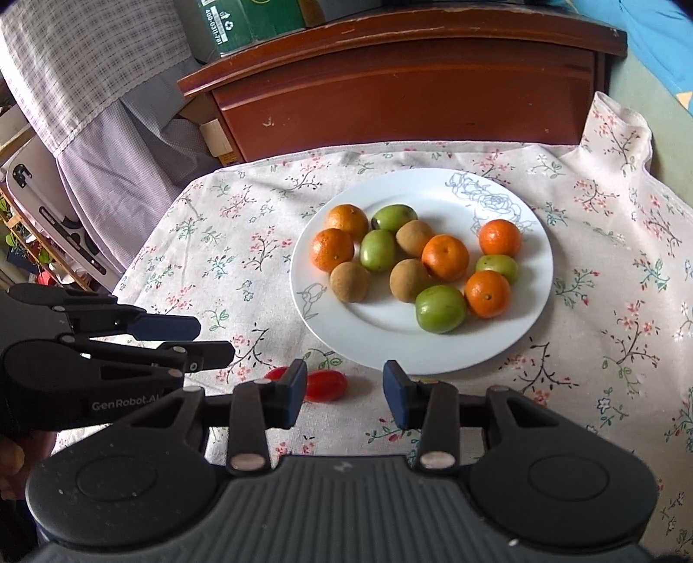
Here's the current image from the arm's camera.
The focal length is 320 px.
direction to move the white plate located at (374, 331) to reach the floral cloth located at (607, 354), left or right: right
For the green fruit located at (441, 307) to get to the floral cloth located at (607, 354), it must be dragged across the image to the right.
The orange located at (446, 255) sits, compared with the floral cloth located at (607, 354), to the left in the photo.
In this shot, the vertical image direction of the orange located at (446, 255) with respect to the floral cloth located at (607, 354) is up.
